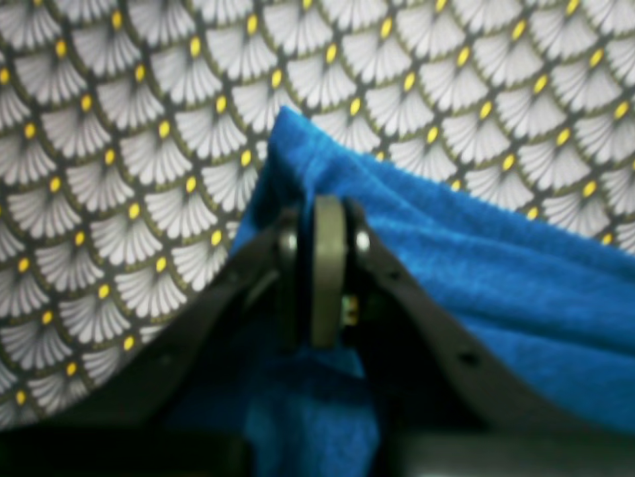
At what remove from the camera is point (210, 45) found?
16.4cm

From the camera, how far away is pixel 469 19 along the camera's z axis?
0.549 ft

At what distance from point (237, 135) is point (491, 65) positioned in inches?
4.81

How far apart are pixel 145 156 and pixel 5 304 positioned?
0.310ft

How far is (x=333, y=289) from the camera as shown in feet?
0.314

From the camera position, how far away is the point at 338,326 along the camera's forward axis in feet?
0.330

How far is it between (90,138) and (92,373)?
0.109 metres

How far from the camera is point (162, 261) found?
165 millimetres

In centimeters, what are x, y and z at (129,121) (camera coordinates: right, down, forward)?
(-8.6, -5.3, 16.4)

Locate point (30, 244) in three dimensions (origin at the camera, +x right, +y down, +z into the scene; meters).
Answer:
(-0.132, 0.003, 0.163)

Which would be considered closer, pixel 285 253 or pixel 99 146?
pixel 285 253

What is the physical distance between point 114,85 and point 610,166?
0.770 feet

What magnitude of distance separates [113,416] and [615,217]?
0.693ft

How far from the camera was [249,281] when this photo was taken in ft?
0.267

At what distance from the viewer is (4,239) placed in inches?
6.40

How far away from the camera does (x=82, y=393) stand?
0.541ft

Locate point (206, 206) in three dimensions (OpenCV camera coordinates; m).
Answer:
(-0.051, -0.015, 0.165)

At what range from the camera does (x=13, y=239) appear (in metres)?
0.163

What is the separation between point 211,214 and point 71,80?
88 mm
